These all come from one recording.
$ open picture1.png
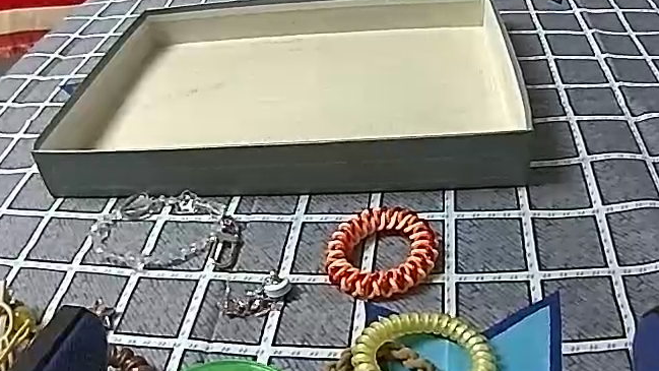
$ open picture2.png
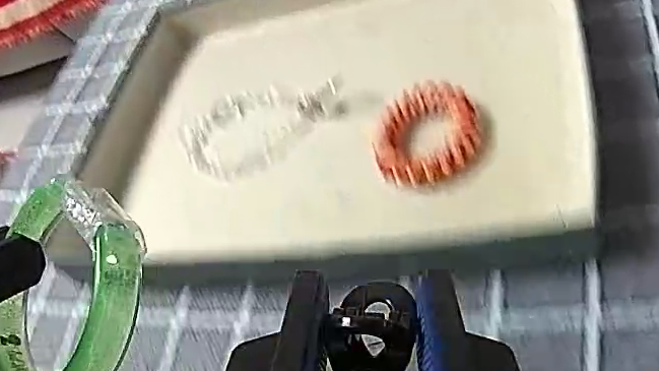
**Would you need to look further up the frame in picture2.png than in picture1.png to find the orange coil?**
yes

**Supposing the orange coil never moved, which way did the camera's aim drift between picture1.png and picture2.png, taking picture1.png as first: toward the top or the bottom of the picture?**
the bottom

